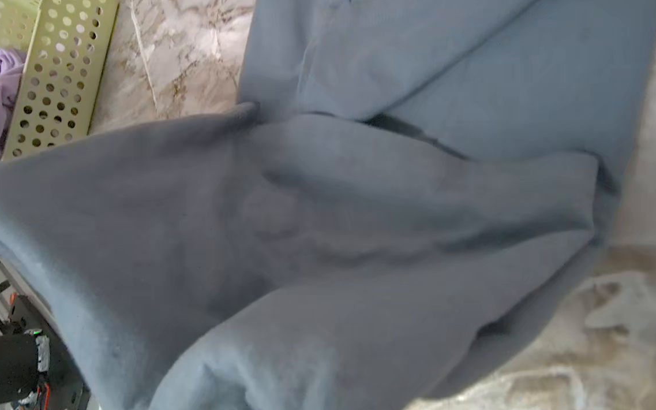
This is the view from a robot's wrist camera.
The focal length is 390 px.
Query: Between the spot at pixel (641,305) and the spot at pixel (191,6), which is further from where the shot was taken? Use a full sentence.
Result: Of the spot at pixel (191,6) and the spot at pixel (641,305), the one farther from the camera is the spot at pixel (191,6).
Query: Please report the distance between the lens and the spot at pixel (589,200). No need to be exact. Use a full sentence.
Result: The camera depth at the spot at pixel (589,200) is 0.18 meters.
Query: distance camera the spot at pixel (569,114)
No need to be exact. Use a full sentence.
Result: In camera coordinates, the spot at pixel (569,114) has a depth of 0.19 meters.
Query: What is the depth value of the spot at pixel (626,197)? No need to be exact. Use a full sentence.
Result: The spot at pixel (626,197) appears at a camera distance of 0.19 meters.
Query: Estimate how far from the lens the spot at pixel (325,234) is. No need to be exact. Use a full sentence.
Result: The photo places the spot at pixel (325,234) at a depth of 0.22 meters.
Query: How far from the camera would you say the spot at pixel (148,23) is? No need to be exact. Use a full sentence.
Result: The photo places the spot at pixel (148,23) at a depth of 0.41 meters.
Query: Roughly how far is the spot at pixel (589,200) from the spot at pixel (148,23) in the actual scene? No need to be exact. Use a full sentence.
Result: The straight-line distance between the spot at pixel (589,200) and the spot at pixel (148,23) is 0.44 meters.
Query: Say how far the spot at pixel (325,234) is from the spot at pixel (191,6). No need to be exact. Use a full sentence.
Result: The straight-line distance between the spot at pixel (325,234) and the spot at pixel (191,6) is 0.29 meters.
